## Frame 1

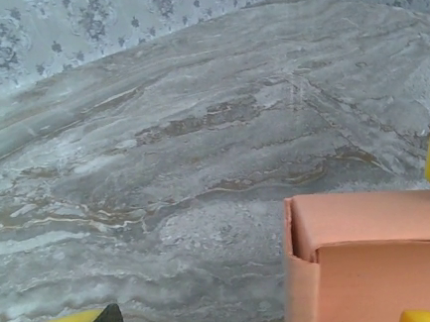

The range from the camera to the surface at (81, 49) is 0.519 meters.
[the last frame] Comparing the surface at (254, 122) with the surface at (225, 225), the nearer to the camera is the surface at (225, 225).
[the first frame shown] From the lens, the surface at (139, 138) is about 0.338 meters away.
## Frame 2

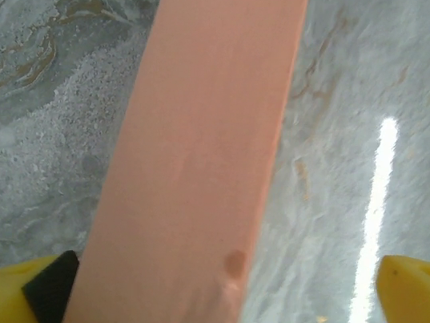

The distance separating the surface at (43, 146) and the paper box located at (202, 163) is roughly 0.147 meters.
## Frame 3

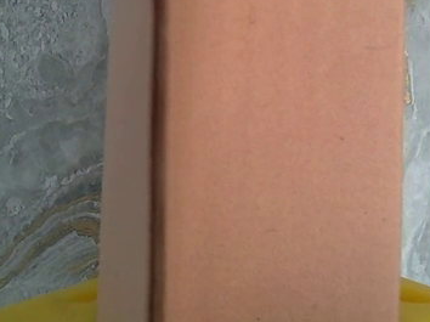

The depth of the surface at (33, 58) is 0.173 meters.
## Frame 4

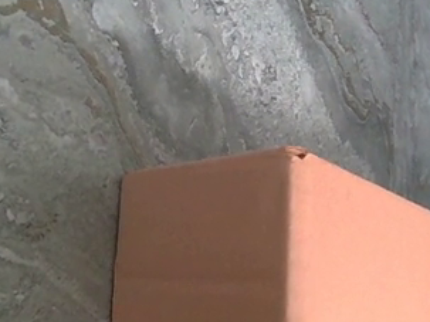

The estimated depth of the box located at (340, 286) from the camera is 0.102 meters.
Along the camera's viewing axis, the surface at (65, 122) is 0.105 meters out.
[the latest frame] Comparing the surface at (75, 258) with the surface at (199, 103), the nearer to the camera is the surface at (75, 258).
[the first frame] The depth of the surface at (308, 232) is 0.091 meters.
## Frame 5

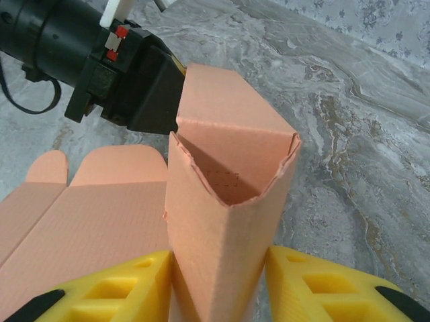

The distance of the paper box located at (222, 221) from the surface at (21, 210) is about 0.234 meters.
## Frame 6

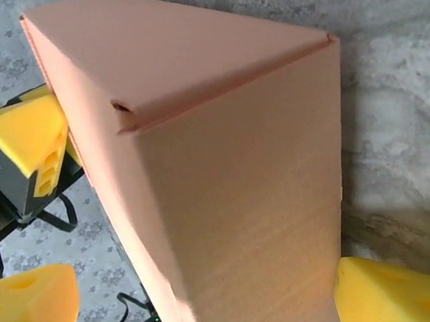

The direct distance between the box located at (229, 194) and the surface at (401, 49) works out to 0.040 meters.
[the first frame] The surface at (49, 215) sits 0.267 meters from the camera.
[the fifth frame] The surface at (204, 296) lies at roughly 0.074 meters from the camera.
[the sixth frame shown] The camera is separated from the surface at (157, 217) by 0.066 meters.
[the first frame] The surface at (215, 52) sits 0.486 meters from the camera.
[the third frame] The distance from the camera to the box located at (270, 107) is 0.056 meters.
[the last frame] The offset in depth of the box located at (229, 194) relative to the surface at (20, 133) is -0.108 meters.
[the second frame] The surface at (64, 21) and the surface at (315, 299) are 0.225 meters apart.
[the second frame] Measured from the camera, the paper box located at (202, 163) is 0.078 meters away.
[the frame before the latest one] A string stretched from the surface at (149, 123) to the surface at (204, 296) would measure 0.143 meters.
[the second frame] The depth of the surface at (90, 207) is 0.182 meters.
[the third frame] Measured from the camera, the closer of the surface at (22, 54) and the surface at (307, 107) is the surface at (307, 107).
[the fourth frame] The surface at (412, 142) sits 0.314 meters from the camera.
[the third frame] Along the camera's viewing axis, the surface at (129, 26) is 0.060 meters out.
